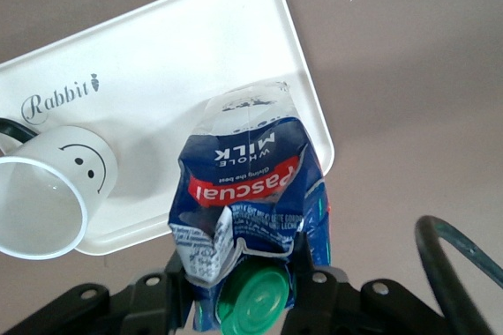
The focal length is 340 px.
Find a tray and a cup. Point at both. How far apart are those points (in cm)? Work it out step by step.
Tray: pixel (134, 78), depth ≈ 31.9 cm
Cup: pixel (44, 189), depth ≈ 33.2 cm
Offset across the image ≈ 14.3 cm
Depth offset = 33.2 − 31.9 = 1.3 cm
Distance = √(offset across the image² + depth offset²) = √(14.3² + 1.3²) = 14.4 cm
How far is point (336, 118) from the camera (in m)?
0.349
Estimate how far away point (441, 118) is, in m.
0.356
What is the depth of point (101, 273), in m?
0.399
